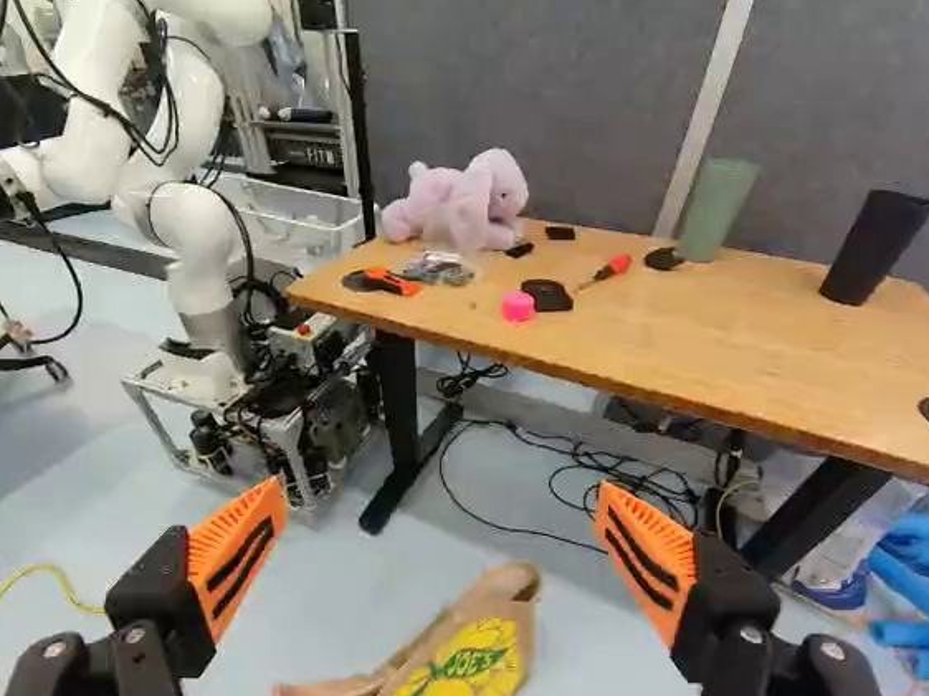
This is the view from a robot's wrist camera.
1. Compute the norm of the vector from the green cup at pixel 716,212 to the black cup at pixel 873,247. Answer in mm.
236
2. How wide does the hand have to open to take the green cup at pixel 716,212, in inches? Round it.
4
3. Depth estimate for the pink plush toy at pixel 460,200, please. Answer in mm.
735
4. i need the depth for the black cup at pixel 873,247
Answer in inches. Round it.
23
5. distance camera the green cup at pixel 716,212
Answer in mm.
715
